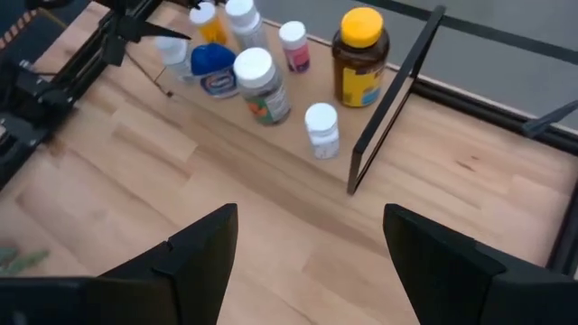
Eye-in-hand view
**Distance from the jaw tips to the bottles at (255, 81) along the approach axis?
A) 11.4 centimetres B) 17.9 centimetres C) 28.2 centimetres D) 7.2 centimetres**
C

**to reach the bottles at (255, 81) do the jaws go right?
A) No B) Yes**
A

